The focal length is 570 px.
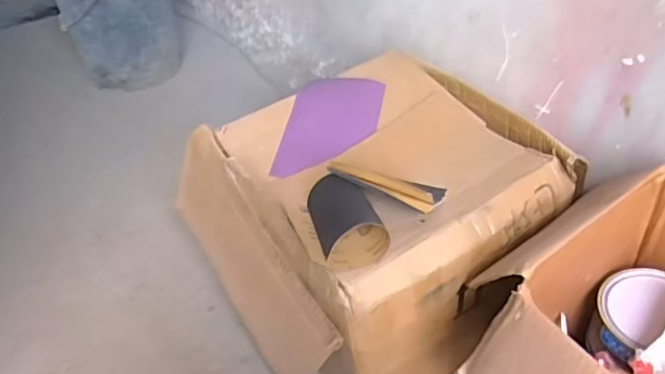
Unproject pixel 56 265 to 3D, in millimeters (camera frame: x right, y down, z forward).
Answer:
(-536, 152, 1107)

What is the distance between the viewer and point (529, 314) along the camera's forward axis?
0.569 m

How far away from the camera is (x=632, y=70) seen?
72.8cm

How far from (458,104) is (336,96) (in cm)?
19.7

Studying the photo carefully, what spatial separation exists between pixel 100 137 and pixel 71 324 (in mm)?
582

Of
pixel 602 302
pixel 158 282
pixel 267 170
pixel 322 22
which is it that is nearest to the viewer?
pixel 602 302

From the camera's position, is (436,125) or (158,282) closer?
(436,125)

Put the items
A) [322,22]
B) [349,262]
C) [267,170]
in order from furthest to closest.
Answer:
[322,22], [267,170], [349,262]

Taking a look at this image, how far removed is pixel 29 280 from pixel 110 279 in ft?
0.524

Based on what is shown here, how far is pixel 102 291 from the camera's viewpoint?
105.2 centimetres

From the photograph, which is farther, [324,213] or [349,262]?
[324,213]

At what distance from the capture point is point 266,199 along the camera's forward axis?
0.734 m

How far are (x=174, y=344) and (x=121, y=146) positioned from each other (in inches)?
24.90

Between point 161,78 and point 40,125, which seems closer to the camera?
point 40,125

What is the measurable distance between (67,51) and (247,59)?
1.844 ft

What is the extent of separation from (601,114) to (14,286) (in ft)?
3.471

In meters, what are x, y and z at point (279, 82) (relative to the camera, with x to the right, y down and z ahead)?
(-0.149, -0.296, 1.605)

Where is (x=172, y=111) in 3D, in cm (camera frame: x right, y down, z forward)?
(-42.5, -20.1, 151.3)

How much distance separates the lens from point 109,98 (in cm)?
156.0

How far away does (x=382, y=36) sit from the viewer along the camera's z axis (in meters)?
1.144

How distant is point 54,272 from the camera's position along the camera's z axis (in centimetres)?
109.1

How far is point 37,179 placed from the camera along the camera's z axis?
51.32 inches

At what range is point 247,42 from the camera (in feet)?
5.620
